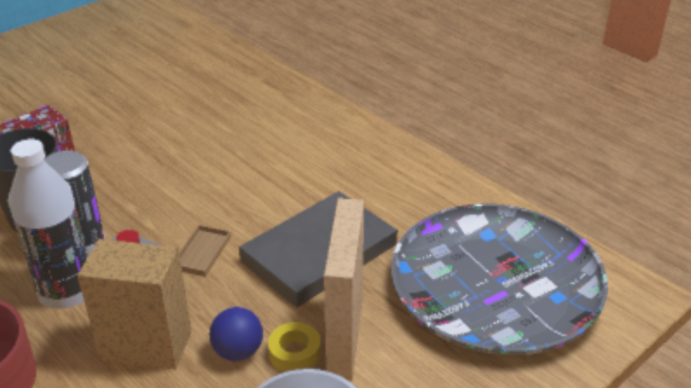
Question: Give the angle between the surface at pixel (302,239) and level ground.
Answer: about 0°

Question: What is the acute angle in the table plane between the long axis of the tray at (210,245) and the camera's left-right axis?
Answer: about 73°

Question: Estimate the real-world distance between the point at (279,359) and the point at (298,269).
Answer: about 130 millimetres

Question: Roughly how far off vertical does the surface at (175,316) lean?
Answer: about 1°

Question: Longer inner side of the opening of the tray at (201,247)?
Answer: about 73 millimetres

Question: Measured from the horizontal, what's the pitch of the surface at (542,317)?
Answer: about 0°

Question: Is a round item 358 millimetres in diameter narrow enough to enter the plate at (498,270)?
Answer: no

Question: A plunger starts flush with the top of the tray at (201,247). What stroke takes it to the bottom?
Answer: about 8 millimetres

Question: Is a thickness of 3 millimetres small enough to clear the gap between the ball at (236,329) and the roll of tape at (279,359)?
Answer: yes

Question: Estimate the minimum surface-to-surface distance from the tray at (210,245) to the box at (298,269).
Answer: about 28 millimetres

